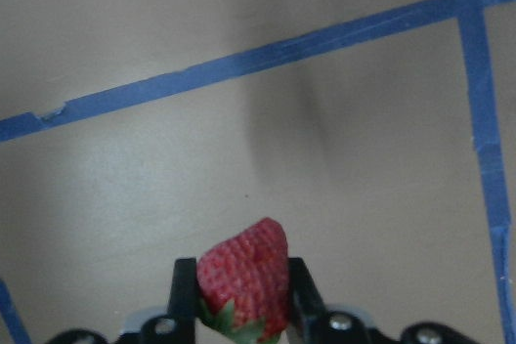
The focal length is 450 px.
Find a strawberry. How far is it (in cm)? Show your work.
Pixel: (243, 279)
Endpoints: (199, 288), (288, 283)
Size in pixels = √((288 - 199)² + (288 - 283)²) = 89 px
Physical size ≈ 2.7 cm
Depth = focal length × physical size / size in pixels = 450 × 2.7 / 89 = 13.7 cm
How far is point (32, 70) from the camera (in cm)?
20.2
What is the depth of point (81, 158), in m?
0.21
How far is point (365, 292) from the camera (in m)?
0.21
